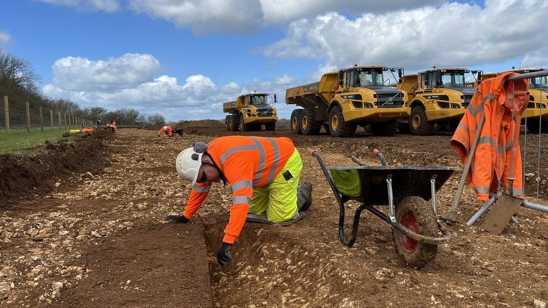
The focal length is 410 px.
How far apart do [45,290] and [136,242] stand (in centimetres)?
115

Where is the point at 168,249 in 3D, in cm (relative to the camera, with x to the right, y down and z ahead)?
(-106, 96, 412)

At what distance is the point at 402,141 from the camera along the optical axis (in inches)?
510

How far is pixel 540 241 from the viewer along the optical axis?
403cm

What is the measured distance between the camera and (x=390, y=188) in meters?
3.34

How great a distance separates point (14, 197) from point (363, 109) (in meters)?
10.6

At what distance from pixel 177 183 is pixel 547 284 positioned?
19.4 feet

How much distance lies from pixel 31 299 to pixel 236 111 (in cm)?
2579

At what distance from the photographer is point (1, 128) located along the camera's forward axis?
1770cm

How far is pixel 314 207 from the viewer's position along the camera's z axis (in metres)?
5.73

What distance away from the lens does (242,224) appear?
362 centimetres

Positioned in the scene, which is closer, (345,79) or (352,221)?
(352,221)

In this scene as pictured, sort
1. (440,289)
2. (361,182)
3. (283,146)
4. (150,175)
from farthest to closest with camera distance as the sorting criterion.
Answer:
(150,175), (283,146), (361,182), (440,289)

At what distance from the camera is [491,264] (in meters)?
3.42

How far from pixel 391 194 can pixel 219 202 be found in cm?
325

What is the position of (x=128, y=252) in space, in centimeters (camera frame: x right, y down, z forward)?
(-142, 97, 402)

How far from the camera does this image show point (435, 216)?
3.15 m

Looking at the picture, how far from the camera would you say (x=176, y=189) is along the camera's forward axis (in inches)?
275

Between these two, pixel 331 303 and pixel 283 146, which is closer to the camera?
pixel 331 303

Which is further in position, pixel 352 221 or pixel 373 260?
pixel 352 221

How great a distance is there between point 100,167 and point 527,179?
8.77 metres

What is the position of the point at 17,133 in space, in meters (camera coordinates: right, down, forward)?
(-10.90, -0.86, 17.47)

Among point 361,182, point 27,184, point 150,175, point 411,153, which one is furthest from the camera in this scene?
point 411,153
